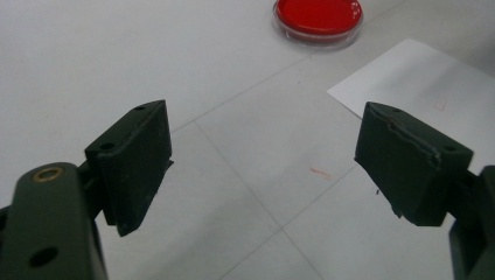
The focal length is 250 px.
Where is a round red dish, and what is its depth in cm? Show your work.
Pixel: (316, 21)
Opposite edges: (277, 22), (360, 22)
Size in the image = 360 − 277 = 83 px
True size ≈ 7.1 cm
Depth = focal length × true size ÷ size in the image = 250 × 7.1 ÷ 83 = 21.4 cm
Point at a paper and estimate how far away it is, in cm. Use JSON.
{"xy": [417, 79], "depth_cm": 19.5}
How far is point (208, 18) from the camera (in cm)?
24.6
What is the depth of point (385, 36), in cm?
22.6
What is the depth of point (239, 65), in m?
0.207
